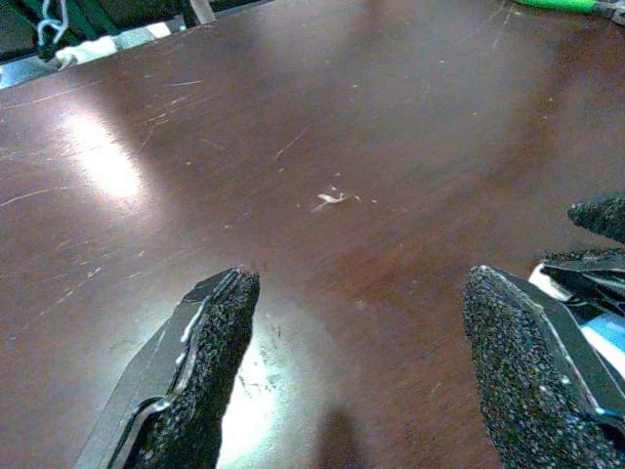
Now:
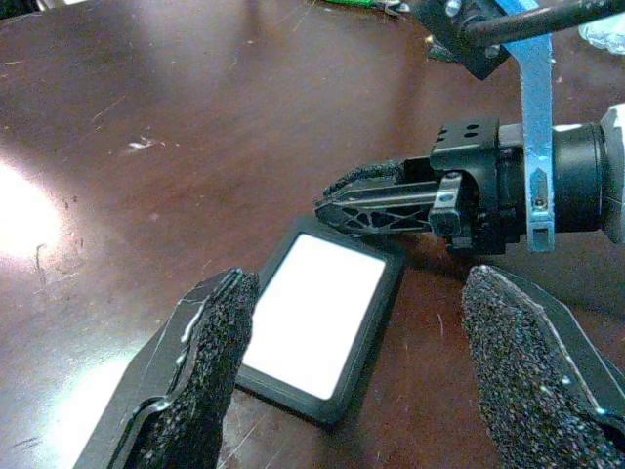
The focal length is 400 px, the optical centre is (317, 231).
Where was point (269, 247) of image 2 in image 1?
hidden
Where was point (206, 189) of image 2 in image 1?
[418, 270]
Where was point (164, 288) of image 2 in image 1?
[386, 417]
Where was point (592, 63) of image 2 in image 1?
out of view
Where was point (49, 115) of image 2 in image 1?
[228, 151]
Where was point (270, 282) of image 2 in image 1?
hidden
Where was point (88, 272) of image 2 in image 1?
[291, 375]
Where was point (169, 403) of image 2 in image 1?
on the gripper
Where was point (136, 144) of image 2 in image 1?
[326, 196]
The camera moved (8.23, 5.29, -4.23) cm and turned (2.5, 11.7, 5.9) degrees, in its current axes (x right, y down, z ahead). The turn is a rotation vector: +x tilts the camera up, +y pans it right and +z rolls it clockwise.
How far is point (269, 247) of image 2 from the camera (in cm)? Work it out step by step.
Match in image 1: hidden, so can't triangulate
Depth by eye ≈ 22.5 cm
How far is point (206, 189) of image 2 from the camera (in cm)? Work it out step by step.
Match in image 1: (418, 270)
Lens distortion: small
Corrected for the turn = (418, 270) rotated by (-2.5, -11.7, -5.9) degrees = (339, 280)
Disparity in x = 339 − 206 = 133 px
Pixels from centre = 339 − 317 = 22 px
Depth = (focal length × move right − pixels from centre × move ahead) ÷ disparity = (400 × 8.23 − 22 × (-4.23)) ÷ 133 = (3292 − (-93.06)) ÷ 133 = 3385.06 ÷ 133 = 25.5 cm
